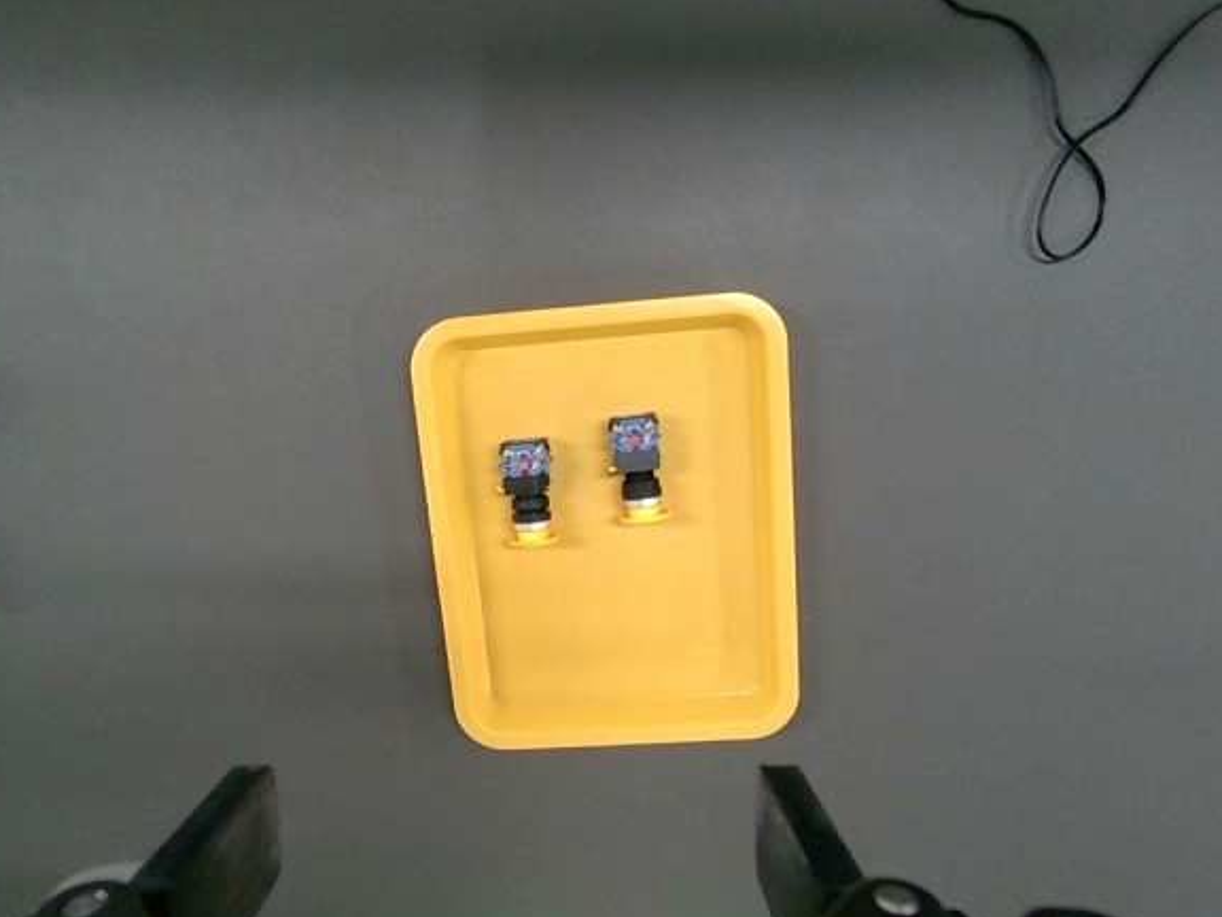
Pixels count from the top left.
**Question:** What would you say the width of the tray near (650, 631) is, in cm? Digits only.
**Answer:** 26.4

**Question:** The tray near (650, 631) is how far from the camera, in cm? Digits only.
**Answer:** 64.5

